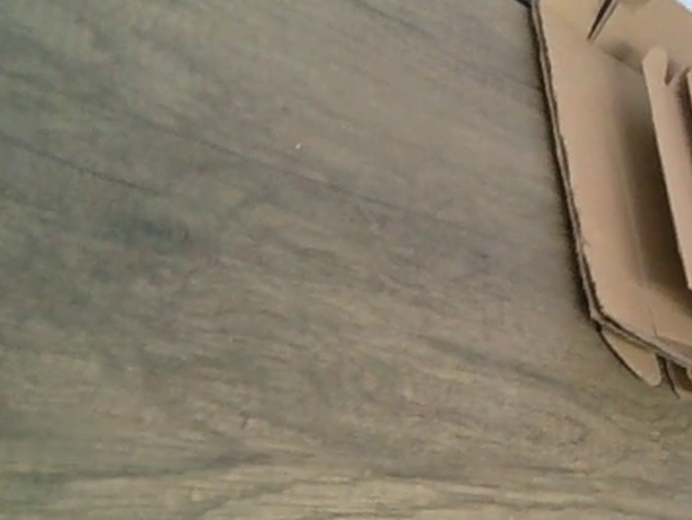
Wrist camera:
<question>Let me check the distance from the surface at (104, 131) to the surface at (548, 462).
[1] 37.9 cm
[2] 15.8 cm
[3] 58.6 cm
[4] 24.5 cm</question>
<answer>4</answer>
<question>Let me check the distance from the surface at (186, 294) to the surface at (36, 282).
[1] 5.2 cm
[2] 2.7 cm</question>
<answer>1</answer>
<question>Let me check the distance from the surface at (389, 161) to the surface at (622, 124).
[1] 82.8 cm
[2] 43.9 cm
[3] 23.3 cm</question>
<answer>3</answer>
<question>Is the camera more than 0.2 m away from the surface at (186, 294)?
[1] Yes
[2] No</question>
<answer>1</answer>
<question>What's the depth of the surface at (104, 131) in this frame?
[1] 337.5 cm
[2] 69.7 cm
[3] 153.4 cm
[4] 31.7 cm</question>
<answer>4</answer>
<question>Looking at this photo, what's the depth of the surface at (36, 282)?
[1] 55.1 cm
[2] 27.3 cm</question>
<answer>2</answer>
